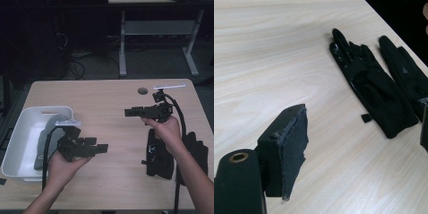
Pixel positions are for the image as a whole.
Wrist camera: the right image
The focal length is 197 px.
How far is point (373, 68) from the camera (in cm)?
35.6
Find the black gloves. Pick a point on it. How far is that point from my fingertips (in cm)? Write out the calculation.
Where the fingertips would meet: pixel (364, 118), depth ≈ 11.4 cm
Black gloves: pixel (382, 88), depth ≈ 33.8 cm
Ahead = object depth - fingertip depth = 33.8 - 11.4 = 22.4 cm
Right of the fingertips ≈ 5.0 cm
Down from the fingertips ≈ -3.8 cm
Distance = √(ahead² + right² + down²) = √(22.4² + 5.0² + (-3.8)²) = 23.3 cm
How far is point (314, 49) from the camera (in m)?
0.33
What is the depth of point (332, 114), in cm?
27.4
